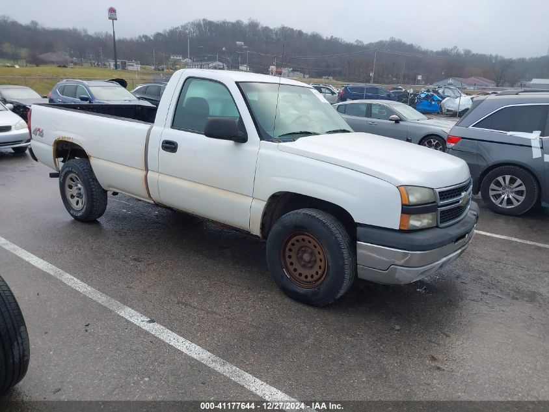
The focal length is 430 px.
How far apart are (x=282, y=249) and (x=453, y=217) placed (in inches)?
58.0

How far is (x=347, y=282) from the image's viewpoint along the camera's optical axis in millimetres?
3480

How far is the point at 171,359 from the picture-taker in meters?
2.98

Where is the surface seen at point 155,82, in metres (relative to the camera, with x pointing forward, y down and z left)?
(17.99, -5.12, 4.92)

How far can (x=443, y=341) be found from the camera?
3319mm

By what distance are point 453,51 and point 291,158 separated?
29930 millimetres

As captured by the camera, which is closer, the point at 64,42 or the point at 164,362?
the point at 164,362

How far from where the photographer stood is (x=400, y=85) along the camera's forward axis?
112ft

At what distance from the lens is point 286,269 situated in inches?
152

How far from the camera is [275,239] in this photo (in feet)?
12.5

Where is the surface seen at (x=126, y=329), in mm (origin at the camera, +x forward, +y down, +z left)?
(3317, 939, 1131)

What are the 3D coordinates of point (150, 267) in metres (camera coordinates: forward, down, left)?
(4.45, 0.63, 1.27)

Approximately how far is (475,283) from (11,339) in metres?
3.98

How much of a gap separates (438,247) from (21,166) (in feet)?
29.5

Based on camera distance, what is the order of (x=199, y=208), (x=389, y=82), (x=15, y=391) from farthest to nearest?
(x=389, y=82), (x=199, y=208), (x=15, y=391)

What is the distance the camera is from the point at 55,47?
56.6 meters

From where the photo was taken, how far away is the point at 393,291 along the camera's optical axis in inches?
164

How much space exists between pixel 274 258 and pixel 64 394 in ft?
6.24

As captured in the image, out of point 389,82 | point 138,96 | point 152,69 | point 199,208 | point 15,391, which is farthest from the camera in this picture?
point 389,82

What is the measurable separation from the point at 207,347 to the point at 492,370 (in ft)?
6.53

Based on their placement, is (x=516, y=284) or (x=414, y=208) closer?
(x=414, y=208)

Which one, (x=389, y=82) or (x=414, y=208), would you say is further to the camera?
(x=389, y=82)

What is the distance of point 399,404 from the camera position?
104 inches
